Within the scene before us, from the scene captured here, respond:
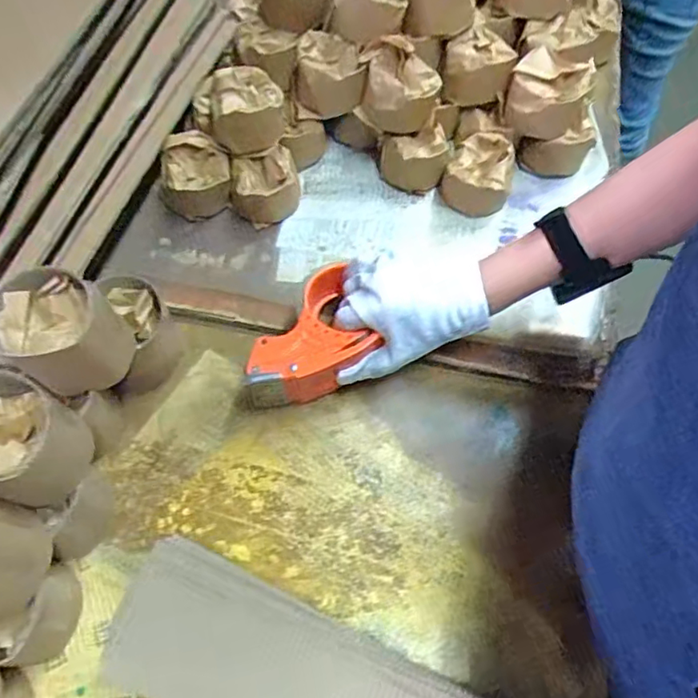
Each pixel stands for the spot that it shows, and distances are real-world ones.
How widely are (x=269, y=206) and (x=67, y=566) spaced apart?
390mm

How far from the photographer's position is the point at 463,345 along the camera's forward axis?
56.2cm

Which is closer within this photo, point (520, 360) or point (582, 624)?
point (582, 624)

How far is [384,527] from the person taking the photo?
485mm

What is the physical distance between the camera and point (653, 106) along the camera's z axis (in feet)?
4.132

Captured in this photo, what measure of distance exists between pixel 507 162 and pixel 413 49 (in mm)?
155

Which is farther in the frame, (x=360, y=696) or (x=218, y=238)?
(x=218, y=238)

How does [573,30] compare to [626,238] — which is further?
[573,30]

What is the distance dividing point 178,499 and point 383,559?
0.603 feet

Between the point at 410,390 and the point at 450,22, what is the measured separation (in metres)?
0.401

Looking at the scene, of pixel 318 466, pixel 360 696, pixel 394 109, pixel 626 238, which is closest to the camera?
pixel 360 696

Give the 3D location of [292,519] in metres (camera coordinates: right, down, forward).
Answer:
(-0.048, 0.146, 0.488)

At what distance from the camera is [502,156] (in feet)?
1.997

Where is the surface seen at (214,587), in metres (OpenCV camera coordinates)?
(-0.098, 0.174, 0.415)

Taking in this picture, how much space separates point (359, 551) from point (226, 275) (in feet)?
1.013

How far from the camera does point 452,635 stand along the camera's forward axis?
1.475ft

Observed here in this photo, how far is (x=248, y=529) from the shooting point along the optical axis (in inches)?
19.01

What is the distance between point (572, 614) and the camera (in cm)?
46.0

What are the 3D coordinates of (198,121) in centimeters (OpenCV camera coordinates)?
(-17.3, -26.2, 65.5)

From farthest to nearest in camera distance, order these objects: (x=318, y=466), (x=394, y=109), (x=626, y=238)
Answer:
(x=394, y=109) → (x=318, y=466) → (x=626, y=238)

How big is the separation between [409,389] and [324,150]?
0.321 m

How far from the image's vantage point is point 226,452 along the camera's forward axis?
51.8 cm

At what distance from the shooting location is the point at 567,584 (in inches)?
18.40
